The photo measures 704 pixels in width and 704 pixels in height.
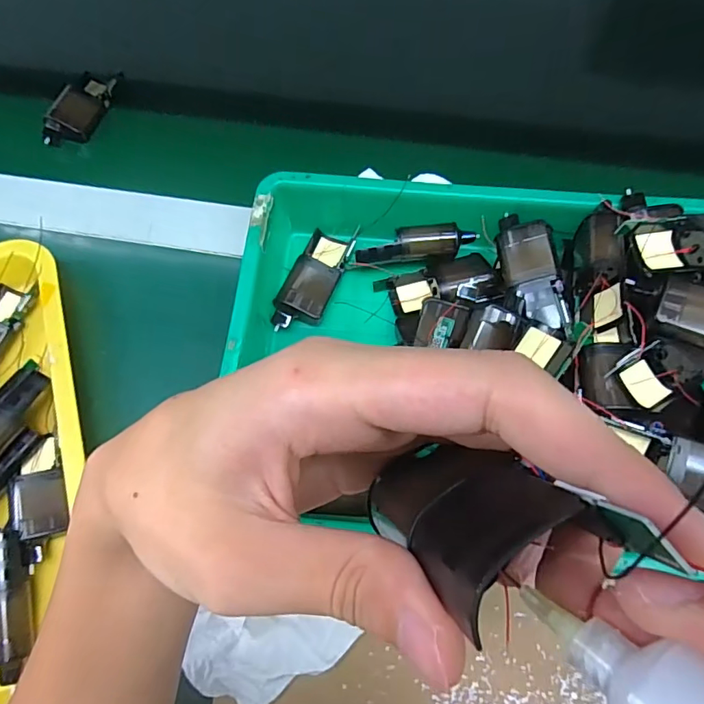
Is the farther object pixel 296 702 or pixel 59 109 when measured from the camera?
pixel 59 109

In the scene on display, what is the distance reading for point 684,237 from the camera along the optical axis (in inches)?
12.46

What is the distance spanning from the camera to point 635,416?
0.291 m

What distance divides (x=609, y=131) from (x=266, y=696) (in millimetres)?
974

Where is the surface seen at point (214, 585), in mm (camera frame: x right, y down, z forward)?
(-31, 53, 113)

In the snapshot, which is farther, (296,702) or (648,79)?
(648,79)

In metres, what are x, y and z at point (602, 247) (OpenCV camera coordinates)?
(0.162, -0.068, 0.323)

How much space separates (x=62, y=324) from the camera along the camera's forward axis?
36.8 centimetres

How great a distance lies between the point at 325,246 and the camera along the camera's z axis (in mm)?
396

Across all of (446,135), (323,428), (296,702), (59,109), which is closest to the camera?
(323,428)

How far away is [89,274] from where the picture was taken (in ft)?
1.369

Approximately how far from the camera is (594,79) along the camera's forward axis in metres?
0.842

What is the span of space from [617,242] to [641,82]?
0.706m

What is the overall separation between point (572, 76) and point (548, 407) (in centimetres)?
94.5

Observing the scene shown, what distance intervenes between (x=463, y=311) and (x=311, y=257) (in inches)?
4.99

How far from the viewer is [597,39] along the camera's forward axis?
0.799 metres

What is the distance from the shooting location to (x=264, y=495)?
12.3 centimetres

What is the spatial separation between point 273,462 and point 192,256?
1.128 ft

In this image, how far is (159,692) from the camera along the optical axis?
0.216 m

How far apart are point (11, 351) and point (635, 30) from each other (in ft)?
3.118

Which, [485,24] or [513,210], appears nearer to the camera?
[513,210]

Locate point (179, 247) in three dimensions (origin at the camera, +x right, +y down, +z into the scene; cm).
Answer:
(-14.6, -8.9, 42.4)

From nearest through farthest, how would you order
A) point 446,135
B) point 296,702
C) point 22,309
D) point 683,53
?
1. point 296,702
2. point 22,309
3. point 683,53
4. point 446,135
